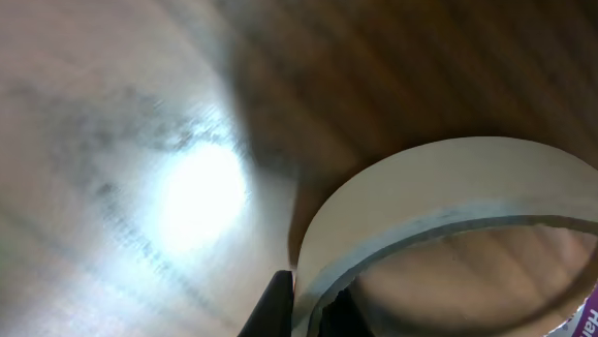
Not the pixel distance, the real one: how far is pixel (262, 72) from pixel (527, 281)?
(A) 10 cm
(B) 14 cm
(A) 10 cm
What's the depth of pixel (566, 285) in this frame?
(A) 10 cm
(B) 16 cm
(A) 10 cm
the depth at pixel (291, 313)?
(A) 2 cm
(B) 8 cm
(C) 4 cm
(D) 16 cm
(B) 8 cm
